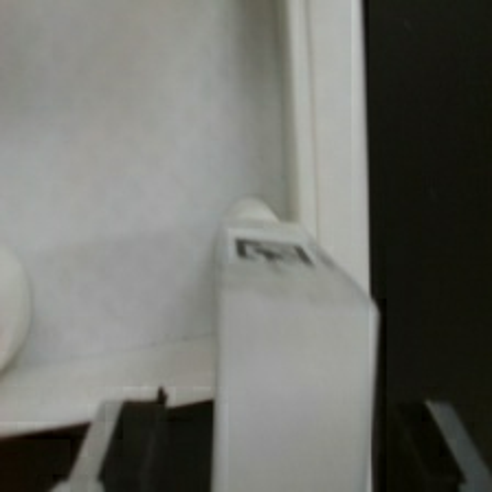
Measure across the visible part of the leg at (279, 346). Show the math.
True size ≈ 3.5 cm
Edge pixels: (216, 345), (376, 348)
Size in the image = √((376 − 216)² + (348 − 345)²) = 160 px
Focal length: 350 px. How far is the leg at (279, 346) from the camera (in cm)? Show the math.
Distance = focal length × true size / size in the image = 350 × 3.5 / 160 = 7.7 cm
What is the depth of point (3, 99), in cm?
14.5
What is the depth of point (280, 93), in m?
0.16
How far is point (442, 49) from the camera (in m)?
0.17
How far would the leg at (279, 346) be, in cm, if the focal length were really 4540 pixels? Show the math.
Distance = focal length × true size / size in the image = 4540 × 3.5 / 160 = 99.3 cm
